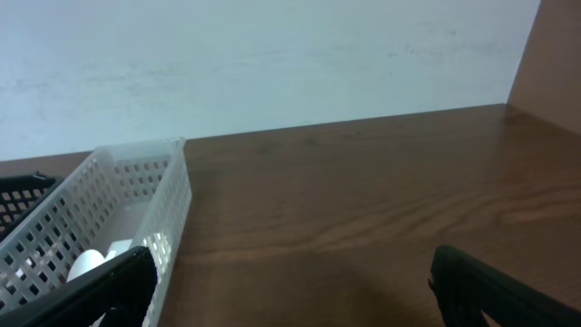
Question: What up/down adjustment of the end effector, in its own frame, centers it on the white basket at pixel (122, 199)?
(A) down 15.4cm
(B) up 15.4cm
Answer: (A) down 15.4cm

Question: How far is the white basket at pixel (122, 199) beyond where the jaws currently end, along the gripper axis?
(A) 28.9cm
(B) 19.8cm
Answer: (A) 28.9cm

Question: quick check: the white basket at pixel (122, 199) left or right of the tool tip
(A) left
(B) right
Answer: (A) left

